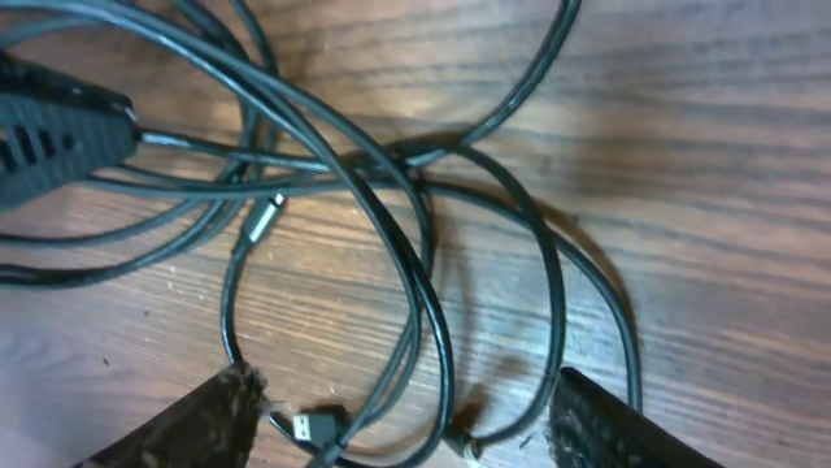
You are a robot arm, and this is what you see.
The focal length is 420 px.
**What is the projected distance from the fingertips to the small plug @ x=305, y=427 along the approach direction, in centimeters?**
7.7 centimeters or so.

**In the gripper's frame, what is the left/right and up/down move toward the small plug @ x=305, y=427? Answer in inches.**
Move 2.1 inches left and 4.0 inches down.

